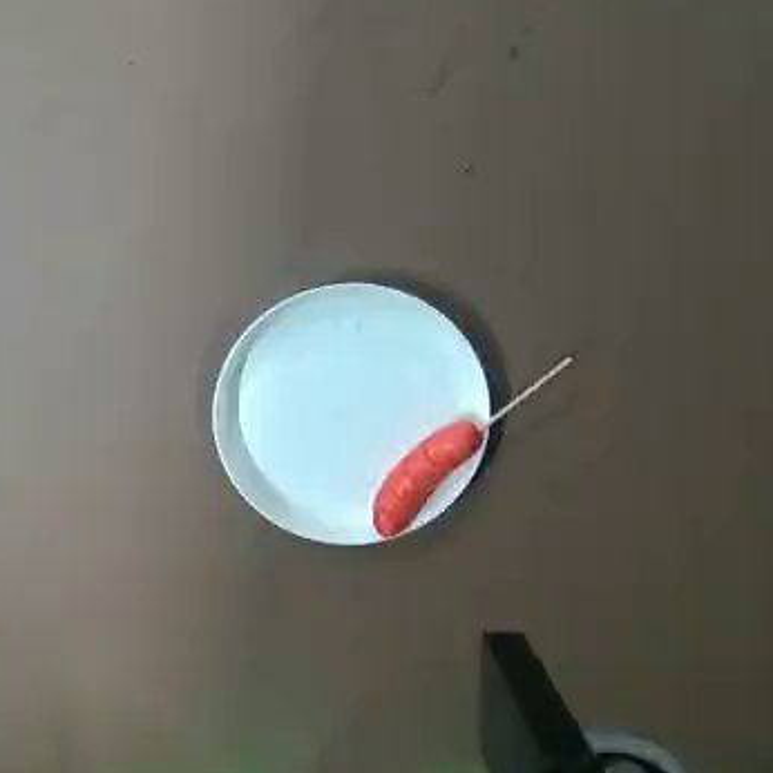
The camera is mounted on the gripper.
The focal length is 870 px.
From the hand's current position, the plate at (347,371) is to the right.
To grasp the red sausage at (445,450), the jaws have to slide right.
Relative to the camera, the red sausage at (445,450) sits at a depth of 0.572 m.
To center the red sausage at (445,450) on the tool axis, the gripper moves 0.118 m right and 0.068 m down.
